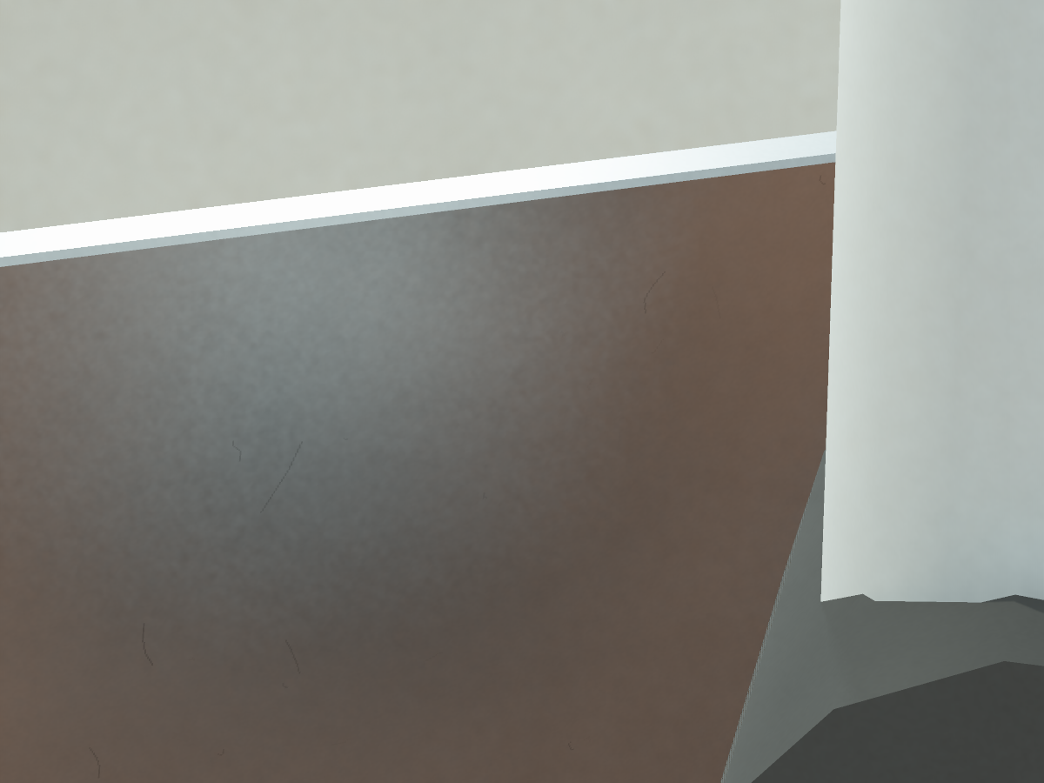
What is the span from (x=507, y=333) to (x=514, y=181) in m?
0.027

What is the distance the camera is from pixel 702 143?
1290 millimetres

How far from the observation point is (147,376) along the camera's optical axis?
509 mm

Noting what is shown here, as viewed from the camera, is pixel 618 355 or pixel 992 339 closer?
pixel 992 339

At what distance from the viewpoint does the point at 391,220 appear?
50.9 centimetres

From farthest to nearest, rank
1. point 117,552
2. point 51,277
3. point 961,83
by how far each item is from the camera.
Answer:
point 117,552
point 51,277
point 961,83

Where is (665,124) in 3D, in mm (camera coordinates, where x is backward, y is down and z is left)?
(-1279, -102, -55)

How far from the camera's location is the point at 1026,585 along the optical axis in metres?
0.392

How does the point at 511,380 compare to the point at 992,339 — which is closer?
the point at 992,339

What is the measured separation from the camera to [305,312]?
51.3 centimetres

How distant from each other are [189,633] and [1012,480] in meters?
0.195

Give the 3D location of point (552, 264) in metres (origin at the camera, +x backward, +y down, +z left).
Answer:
(-0.527, -0.020, -0.005)

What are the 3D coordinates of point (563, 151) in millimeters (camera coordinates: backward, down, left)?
(-1264, -90, -16)

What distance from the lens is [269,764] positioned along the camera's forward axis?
0.571 metres

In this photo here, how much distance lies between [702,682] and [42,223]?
0.629 m

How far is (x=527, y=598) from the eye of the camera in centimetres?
57.0

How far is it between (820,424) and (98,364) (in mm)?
133

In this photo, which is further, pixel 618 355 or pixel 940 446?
pixel 618 355

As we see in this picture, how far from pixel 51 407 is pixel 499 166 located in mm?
757

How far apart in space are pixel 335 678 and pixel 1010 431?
0.670 ft

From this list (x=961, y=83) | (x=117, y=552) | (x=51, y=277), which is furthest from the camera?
(x=117, y=552)

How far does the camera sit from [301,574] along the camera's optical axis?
547 mm

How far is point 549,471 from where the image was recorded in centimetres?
55.4
